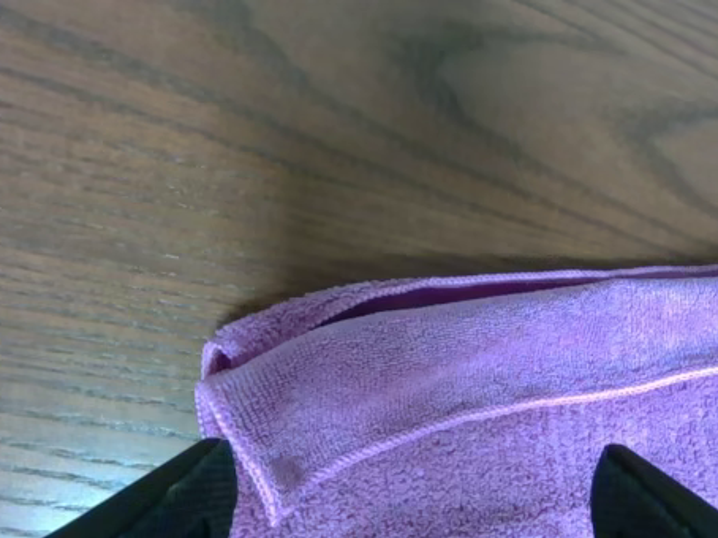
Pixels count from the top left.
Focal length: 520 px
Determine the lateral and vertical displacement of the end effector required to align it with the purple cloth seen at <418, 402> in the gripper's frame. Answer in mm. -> right: 4, down: 55
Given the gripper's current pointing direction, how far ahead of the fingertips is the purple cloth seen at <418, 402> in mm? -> 87
